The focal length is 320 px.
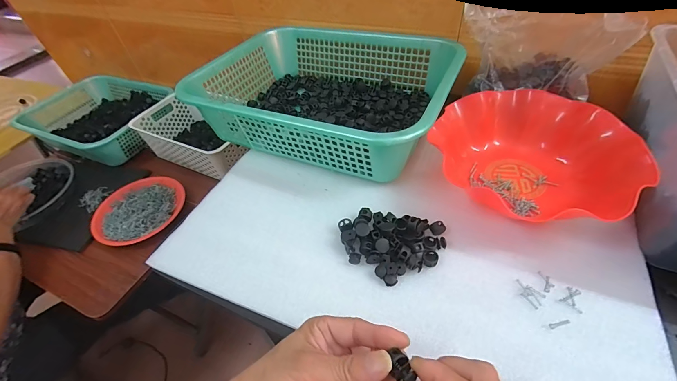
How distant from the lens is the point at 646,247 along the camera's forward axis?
33.2 centimetres

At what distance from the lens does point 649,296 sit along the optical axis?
304 millimetres

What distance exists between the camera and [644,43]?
1.361 ft

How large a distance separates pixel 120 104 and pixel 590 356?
1287 mm

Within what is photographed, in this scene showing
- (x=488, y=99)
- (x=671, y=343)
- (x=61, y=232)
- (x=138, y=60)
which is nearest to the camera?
(x=671, y=343)

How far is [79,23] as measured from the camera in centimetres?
117.9

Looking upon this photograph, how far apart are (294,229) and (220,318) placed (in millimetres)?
688

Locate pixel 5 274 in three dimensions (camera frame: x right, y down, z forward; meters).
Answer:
(-0.605, 0.153, 0.573)

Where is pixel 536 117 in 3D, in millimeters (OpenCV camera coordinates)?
(277, -102, 442)

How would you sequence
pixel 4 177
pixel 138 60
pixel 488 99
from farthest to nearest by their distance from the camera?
1. pixel 138 60
2. pixel 4 177
3. pixel 488 99

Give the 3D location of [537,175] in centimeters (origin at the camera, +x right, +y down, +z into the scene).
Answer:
(26.3, -2.0, 41.7)

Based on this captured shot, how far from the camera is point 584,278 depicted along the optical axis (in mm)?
322

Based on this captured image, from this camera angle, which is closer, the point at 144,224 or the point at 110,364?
the point at 144,224

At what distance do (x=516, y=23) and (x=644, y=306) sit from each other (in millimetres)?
392

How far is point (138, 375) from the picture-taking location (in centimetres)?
83.9

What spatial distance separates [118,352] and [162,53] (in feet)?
3.026

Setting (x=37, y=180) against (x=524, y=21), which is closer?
(x=524, y=21)

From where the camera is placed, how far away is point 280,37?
62.5cm

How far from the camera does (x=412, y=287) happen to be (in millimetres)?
331

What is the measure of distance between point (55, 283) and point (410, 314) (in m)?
0.667

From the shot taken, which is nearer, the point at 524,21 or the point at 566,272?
the point at 566,272

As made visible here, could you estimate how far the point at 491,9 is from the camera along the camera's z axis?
0.457 meters

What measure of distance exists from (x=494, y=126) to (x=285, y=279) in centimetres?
35.4
